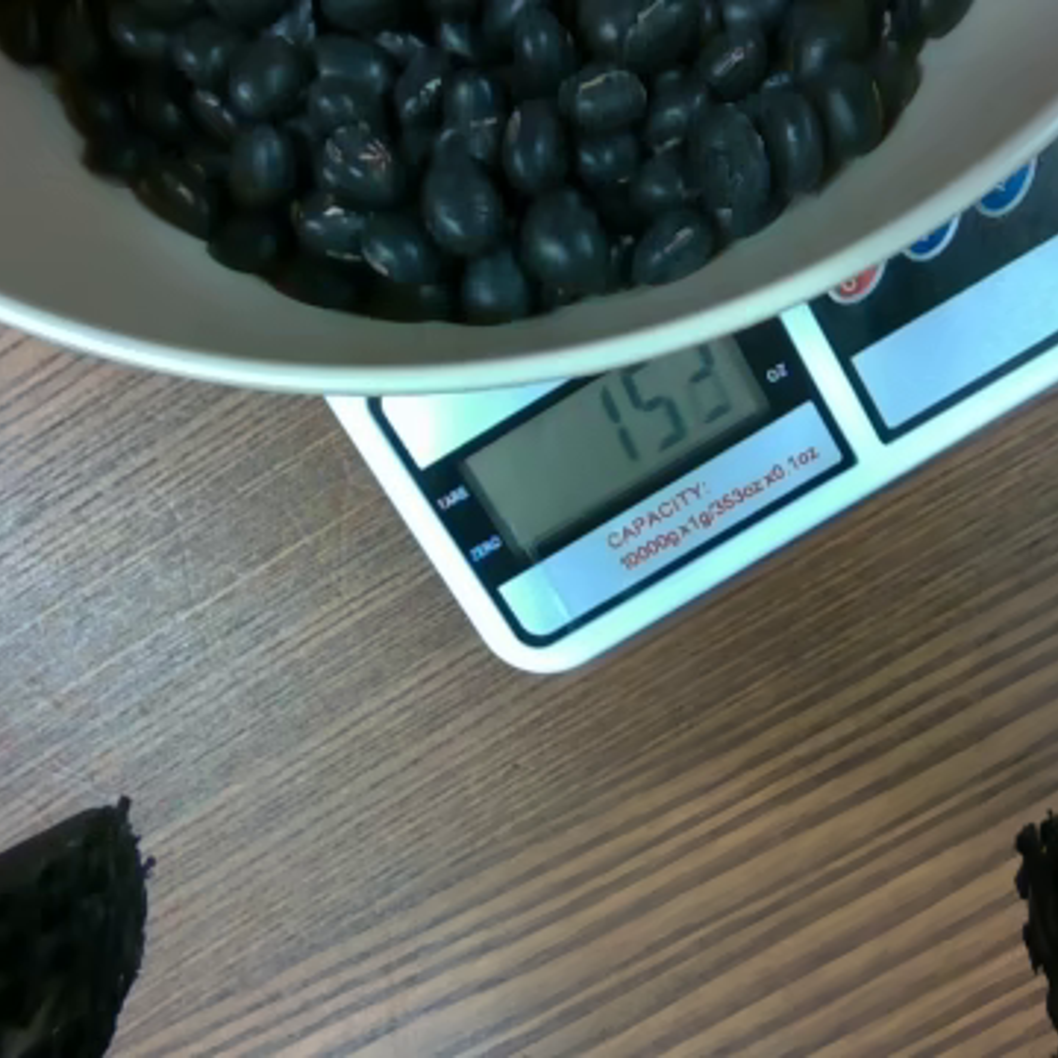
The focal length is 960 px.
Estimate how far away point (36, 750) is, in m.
0.190
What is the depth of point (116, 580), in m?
0.186
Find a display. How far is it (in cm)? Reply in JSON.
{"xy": [595, 451], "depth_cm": 16.5}
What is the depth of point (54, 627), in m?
0.187
